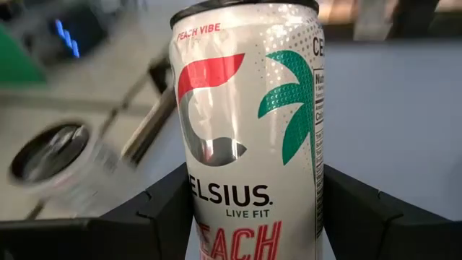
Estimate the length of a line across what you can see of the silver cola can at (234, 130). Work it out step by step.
True span ≈ 4.8 cm
Endpoints: (182, 130), (323, 130)
Span in pixels = 323 - 182 = 141 px
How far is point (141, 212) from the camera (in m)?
0.062
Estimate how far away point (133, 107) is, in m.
1.991
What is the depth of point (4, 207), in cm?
154.1
